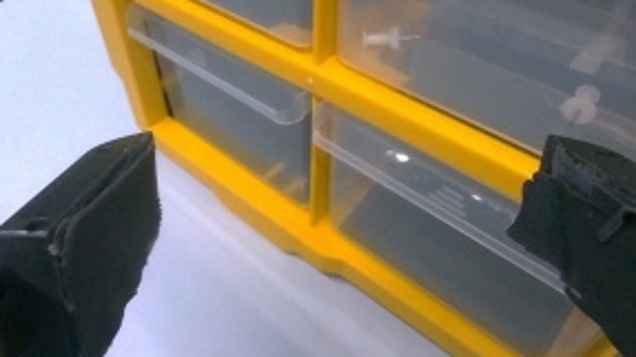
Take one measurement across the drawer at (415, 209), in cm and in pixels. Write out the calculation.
True size ≈ 11.1 cm
Edges: (315, 142), (597, 331)
Apparent size = sqrt((597 - 315)^2 + (331 - 142)^2) = 339 px
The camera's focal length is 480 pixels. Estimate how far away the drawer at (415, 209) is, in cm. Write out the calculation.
Depth = focal length * true size / apparent size = 480 * 11.1 / 339 = 15.7 cm
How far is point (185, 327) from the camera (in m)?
0.23
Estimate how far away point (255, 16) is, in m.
0.18
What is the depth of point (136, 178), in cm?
8.5
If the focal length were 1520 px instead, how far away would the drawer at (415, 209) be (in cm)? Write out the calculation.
Depth = focal length * true size / apparent size = 1520 * 11.1 / 339 = 49.8 cm
